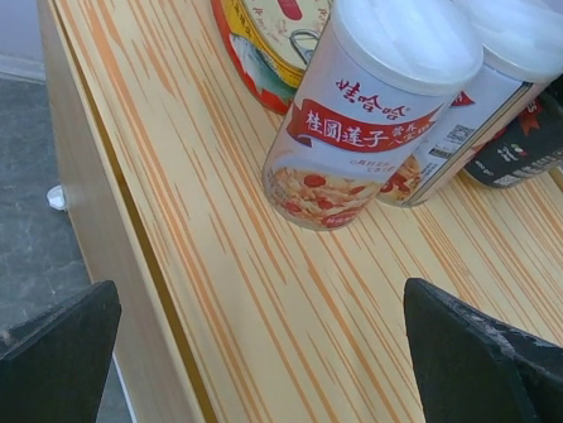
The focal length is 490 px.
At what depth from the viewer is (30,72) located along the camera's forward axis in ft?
2.17

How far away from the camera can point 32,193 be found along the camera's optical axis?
57.2 cm

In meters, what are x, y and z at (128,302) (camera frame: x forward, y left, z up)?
(0.305, 0.096, -0.057)

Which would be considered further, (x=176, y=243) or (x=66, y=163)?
(x=66, y=163)

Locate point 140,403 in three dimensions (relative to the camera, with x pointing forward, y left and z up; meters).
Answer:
(0.389, 0.114, -0.155)

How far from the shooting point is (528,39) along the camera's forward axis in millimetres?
228

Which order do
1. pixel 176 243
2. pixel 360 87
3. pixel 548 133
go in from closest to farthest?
pixel 360 87
pixel 176 243
pixel 548 133

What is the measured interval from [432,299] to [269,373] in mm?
121

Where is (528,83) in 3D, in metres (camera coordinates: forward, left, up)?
(0.230, -0.113, 0.058)

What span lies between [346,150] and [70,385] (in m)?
0.16

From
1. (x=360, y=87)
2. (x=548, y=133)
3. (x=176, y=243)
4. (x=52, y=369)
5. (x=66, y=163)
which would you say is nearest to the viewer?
(x=52, y=369)

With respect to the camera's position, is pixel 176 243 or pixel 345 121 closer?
pixel 345 121

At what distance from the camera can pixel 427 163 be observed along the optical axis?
0.28 metres

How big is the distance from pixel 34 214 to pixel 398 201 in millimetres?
437

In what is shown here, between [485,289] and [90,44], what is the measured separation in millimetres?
278

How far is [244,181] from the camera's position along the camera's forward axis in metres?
0.28

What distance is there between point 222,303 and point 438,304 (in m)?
0.13

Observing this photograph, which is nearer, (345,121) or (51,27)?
(345,121)

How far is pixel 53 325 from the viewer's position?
0.341 ft

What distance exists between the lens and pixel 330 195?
25.4cm

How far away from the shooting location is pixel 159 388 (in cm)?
27.4

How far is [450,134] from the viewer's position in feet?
0.84

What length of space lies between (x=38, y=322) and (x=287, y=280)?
161 millimetres
